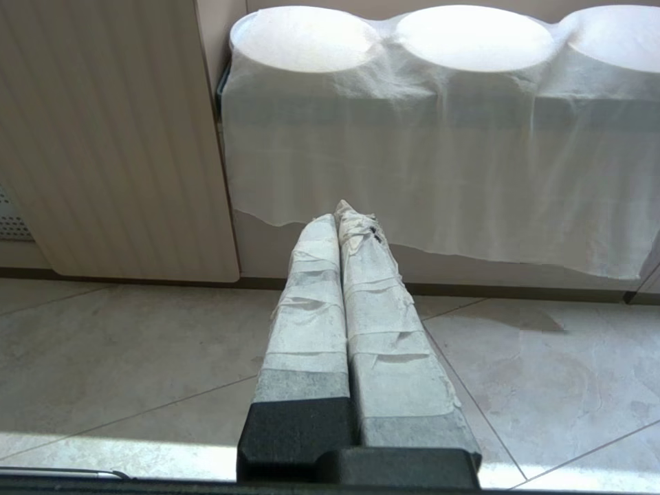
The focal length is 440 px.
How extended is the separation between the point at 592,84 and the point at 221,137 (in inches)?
21.16

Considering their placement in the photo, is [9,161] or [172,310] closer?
[9,161]

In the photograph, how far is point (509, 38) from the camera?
68.6 cm

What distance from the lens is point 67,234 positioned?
795 millimetres

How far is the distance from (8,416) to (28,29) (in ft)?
2.071

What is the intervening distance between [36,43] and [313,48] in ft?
1.249

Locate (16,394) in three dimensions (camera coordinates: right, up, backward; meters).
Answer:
(-0.572, -0.267, -0.744)

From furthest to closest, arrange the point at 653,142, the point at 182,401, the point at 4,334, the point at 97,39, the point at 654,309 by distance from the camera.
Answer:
the point at 654,309, the point at 4,334, the point at 182,401, the point at 653,142, the point at 97,39

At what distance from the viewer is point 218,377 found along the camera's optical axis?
782mm

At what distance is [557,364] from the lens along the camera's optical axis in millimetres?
835

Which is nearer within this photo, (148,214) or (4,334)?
(148,214)

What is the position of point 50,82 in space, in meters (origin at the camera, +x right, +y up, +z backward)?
(-0.396, 0.232, -0.584)

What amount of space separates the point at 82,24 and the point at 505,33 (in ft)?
2.015

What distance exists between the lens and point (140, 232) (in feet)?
2.586

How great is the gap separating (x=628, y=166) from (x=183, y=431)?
2.697ft

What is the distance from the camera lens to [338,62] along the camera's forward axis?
63.6cm

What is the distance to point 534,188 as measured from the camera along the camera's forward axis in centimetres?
71.9

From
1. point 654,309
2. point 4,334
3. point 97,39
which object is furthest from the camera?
point 654,309

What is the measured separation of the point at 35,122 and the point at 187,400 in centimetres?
51.4

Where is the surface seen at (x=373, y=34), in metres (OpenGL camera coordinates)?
(0.067, 0.343, -0.711)

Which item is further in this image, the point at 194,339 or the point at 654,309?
the point at 654,309

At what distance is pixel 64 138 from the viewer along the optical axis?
2.127 feet

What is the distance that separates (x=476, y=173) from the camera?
0.700 metres
